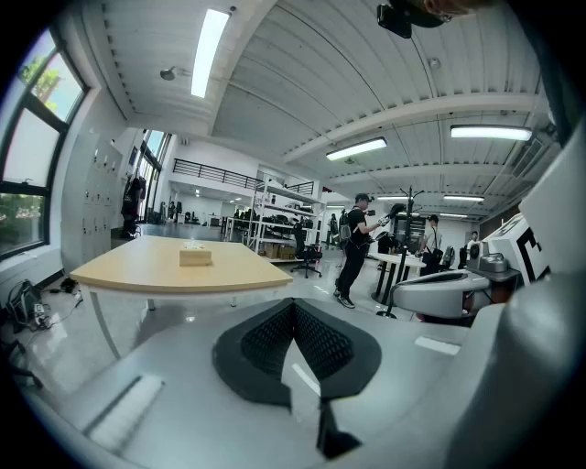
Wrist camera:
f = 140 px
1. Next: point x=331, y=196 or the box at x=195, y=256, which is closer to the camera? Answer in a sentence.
Comparing point x=331, y=196 with the box at x=195, y=256, the nearer to the camera is the box at x=195, y=256.
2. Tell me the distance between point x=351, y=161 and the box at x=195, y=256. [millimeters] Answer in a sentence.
Measured in 3D, the distance from point x=351, y=161 to the box at x=195, y=256 is 2935 millimeters.
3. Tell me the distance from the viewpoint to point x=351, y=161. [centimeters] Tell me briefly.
In camera coordinates, point x=351, y=161 has a depth of 248 centimeters.
